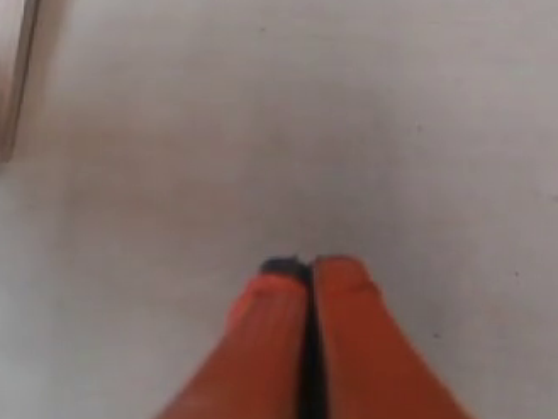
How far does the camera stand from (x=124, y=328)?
305 millimetres

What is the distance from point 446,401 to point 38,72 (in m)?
0.264

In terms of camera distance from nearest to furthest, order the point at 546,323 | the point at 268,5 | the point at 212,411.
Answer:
the point at 212,411
the point at 546,323
the point at 268,5

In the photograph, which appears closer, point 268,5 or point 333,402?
point 333,402

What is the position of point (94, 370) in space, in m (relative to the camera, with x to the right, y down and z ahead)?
(-0.064, 0.055, 0.307)

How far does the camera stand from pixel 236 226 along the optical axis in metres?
0.295

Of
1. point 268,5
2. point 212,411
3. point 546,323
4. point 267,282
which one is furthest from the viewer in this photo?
point 268,5

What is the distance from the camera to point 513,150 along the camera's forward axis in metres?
0.270

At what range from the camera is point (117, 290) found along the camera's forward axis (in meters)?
0.306

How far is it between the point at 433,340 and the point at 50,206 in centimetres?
14.5

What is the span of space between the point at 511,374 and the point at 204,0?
0.164m

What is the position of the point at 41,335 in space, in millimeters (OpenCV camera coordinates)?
(-84, 44, 313)

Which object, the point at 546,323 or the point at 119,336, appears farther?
the point at 119,336

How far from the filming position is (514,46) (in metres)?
0.270

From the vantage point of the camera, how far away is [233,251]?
295 mm

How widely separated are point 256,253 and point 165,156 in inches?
1.90

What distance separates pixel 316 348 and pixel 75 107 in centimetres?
23.1

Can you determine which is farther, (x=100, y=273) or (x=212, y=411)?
(x=100, y=273)

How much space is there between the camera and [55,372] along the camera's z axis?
1.020 ft

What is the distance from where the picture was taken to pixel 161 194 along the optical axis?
0.991 ft

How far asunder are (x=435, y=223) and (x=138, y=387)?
0.117 metres

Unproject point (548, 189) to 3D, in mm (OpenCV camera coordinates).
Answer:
(87, -6, 267)

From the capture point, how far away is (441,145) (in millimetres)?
276
